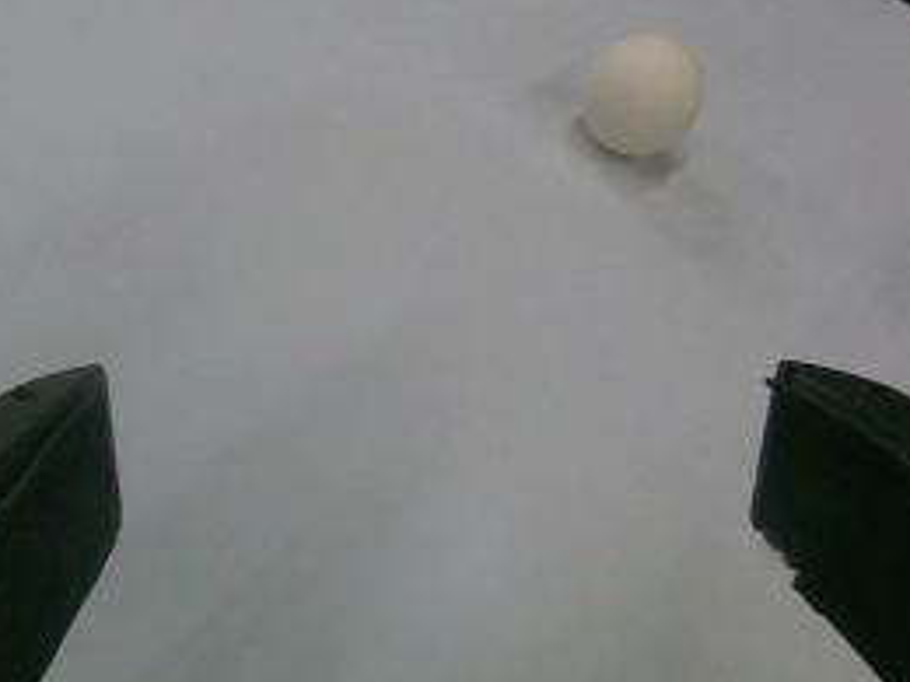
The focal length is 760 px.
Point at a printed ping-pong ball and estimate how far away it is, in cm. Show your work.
Location: (645, 82)
Endpoints: (642, 36), (642, 155)
Apparent size = 155 - 36 = 119 px
True size ≈ 3.8 cm
Depth = focal length · true size / apparent size = 760 · 3.8 / 119 = 24.3 cm
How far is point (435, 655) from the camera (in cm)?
16.1
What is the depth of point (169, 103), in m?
0.239
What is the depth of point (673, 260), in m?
0.245
